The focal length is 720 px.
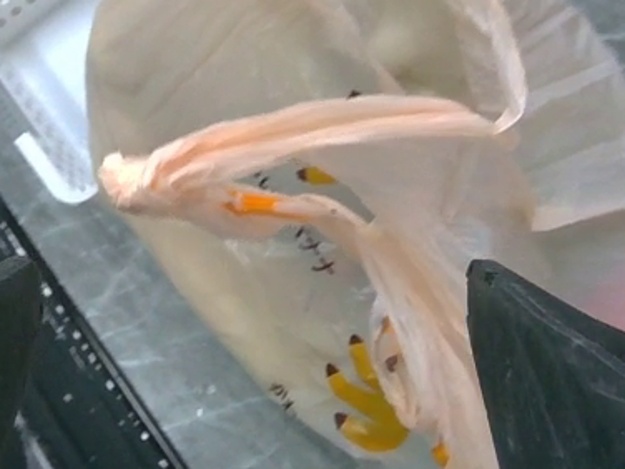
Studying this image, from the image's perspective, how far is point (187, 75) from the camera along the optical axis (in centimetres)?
33.4

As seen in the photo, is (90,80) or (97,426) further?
(97,426)

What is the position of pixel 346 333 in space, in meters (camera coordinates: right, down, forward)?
(0.016, 0.048, 0.358)

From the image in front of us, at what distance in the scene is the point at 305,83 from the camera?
1.025 feet

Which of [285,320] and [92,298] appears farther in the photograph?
[92,298]

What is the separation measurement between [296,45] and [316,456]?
25.6 centimetres

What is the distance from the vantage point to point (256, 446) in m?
0.453

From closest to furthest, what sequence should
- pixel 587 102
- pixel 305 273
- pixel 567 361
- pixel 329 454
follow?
pixel 567 361
pixel 587 102
pixel 305 273
pixel 329 454

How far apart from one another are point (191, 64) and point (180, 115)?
0.086ft

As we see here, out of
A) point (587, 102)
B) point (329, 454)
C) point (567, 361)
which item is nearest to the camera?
point (567, 361)

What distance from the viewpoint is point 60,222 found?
0.510 m

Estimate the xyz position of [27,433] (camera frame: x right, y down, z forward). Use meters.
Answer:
(-0.186, 0.129, 0.469)

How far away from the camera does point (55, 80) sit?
0.538 meters

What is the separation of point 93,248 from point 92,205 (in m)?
0.032

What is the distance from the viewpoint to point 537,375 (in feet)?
0.369

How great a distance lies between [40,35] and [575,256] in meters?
0.432

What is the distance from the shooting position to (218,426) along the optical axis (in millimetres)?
459

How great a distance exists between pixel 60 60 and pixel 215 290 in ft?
0.888

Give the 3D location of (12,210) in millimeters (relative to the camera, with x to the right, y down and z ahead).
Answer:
(-220, -18, 518)

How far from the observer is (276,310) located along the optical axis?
0.368 m

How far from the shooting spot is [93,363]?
48.0 centimetres

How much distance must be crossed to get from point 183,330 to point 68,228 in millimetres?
115
